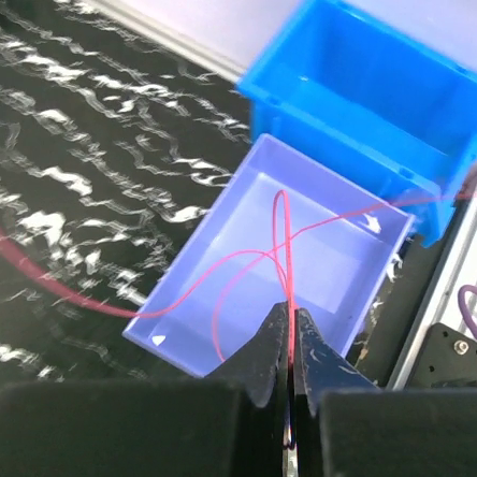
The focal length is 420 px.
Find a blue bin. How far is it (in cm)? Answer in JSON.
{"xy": [382, 110], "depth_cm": 50.7}
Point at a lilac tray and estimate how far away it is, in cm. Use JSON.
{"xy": [343, 257], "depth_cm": 45.5}
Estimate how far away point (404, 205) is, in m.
0.40
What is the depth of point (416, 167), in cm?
50.4
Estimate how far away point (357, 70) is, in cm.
47.4
